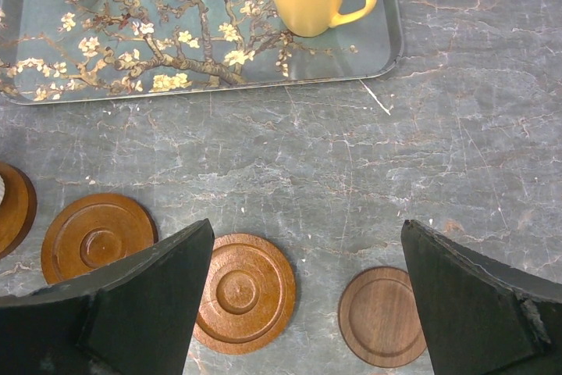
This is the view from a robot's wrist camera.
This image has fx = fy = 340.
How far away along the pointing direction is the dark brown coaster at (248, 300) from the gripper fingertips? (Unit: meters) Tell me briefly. Approximately 0.037 m.
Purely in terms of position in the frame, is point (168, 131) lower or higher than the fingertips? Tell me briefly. Point (168, 131) is higher in the frame.
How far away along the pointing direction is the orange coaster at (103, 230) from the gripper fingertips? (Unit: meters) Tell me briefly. Approximately 0.096 m.
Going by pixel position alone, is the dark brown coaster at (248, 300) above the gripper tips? Nope.
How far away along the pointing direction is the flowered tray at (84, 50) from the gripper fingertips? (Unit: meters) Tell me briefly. Approximately 0.279 m.
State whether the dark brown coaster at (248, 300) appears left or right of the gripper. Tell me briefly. Left, judging by the image.
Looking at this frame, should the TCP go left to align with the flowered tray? Yep
